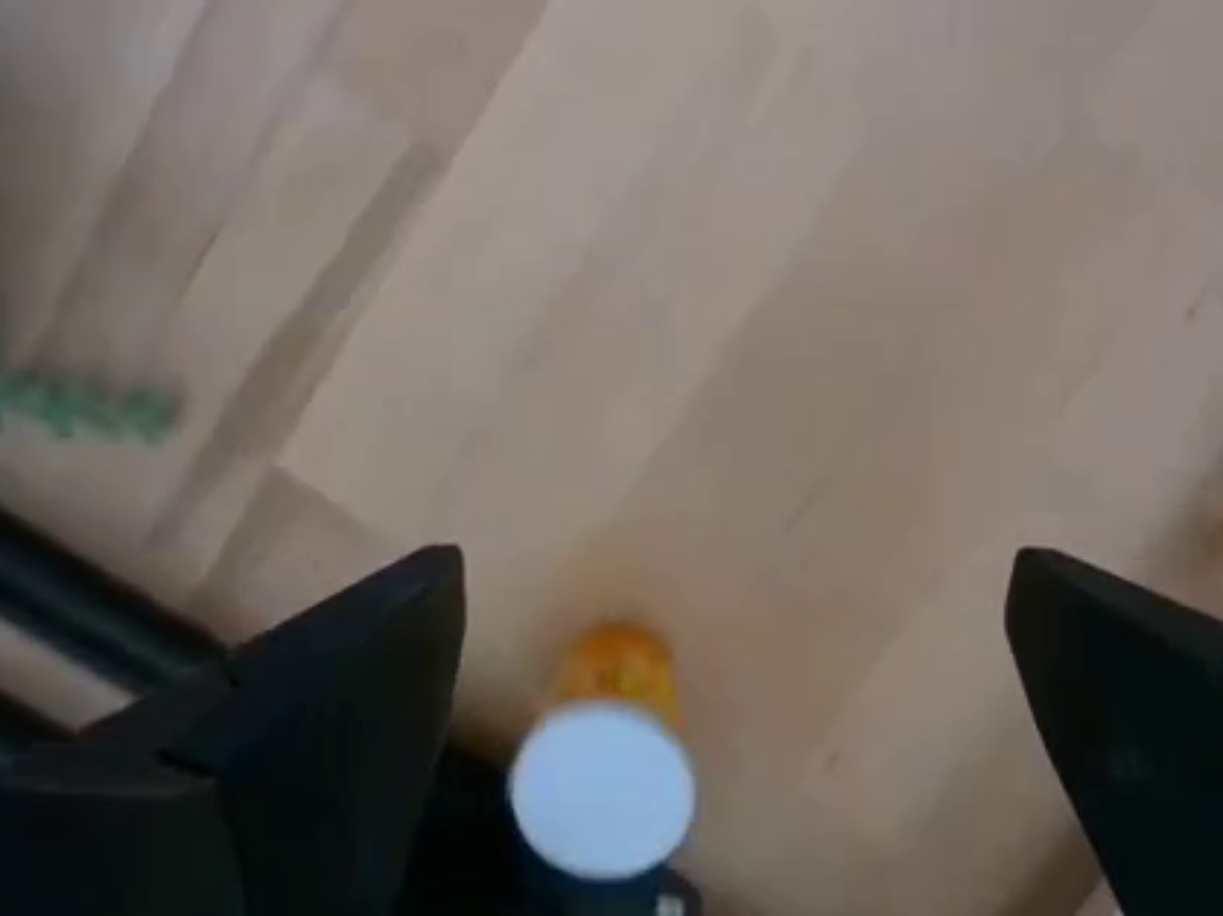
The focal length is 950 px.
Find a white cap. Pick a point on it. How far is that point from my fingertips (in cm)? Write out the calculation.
Where the fingertips would meet: pixel (735, 606), depth ≈ 11.0 cm
White cap: pixel (602, 786), depth ≈ 23.5 cm
Ahead = object depth − fingertip depth = 23.5 − 11.0 = 12.5 cm
Right of the fingertips ≈ -2.1 cm
Down from the fingertips ≈ 6.7 cm
Total distance = √(ahead² + right² + down²) = √(12.5² + (-2.1)² + 6.7²) = 14.3 cm
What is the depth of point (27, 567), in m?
0.279
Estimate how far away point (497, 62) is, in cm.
26.5
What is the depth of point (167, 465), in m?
0.288
